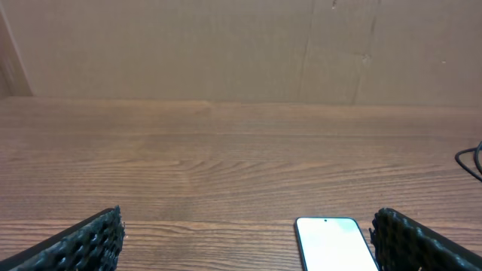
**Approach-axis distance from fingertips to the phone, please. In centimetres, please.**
It's 12 cm.

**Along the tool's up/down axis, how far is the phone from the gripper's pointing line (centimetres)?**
Move 16 cm down.

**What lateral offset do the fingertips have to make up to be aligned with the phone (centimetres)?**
10 cm to the right to line up with the phone.

